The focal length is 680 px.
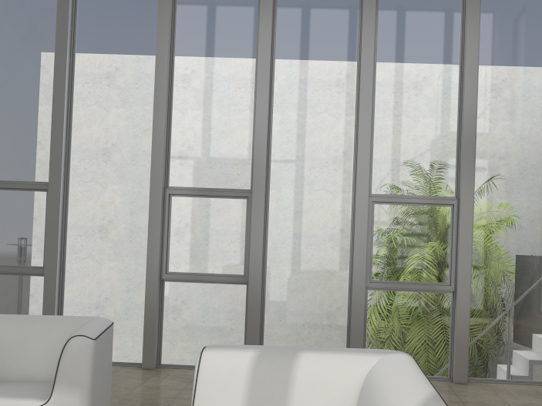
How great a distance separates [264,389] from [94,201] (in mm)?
3877

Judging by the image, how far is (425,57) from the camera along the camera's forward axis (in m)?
6.11

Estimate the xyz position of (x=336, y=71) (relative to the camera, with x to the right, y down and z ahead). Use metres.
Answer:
(0.59, -1.19, 6.18)

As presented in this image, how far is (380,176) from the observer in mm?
6085

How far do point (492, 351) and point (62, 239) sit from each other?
397cm

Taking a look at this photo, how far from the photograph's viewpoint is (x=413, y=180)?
6055 millimetres

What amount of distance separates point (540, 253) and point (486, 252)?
480 millimetres

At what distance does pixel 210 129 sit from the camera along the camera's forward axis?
625 cm

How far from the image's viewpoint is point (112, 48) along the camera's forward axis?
637cm

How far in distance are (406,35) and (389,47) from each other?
0.62 feet

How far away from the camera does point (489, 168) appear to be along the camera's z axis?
6.00 m

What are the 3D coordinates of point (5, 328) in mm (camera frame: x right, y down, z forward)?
(-1427, 679, 3747)

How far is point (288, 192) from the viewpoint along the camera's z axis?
20.2 feet

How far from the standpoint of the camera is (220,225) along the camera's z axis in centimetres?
619

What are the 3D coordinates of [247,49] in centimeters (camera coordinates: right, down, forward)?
(-21, -139, 626)

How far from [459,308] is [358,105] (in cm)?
200

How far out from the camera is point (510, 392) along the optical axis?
5494 millimetres

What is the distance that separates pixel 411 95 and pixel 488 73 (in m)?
0.71
